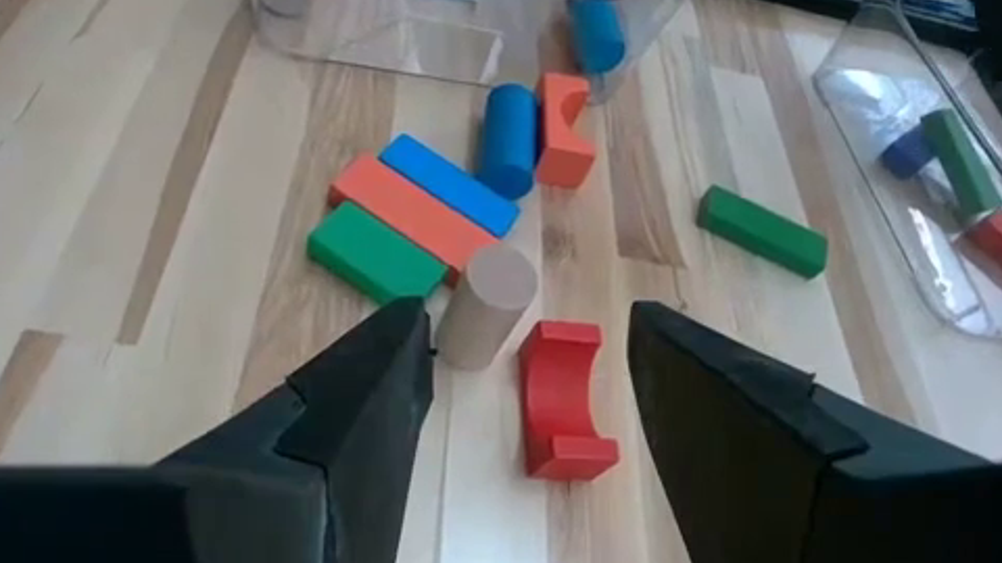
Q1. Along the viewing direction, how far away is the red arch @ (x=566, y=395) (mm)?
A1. 300 mm

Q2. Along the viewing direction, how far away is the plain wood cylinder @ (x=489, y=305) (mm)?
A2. 262 mm

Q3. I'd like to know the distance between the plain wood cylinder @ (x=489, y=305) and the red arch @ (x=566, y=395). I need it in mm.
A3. 69 mm

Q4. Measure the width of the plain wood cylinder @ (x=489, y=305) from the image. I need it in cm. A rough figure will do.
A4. 3 cm

